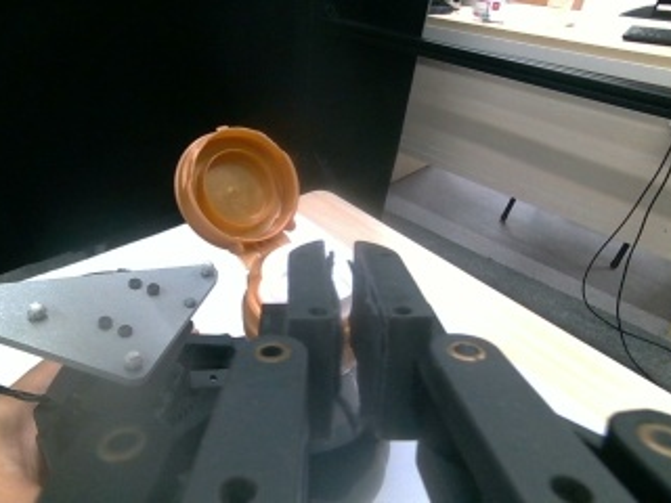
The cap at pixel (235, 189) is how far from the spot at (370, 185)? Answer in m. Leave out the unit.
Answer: 1.4
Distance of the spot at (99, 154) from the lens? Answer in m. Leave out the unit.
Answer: 1.0
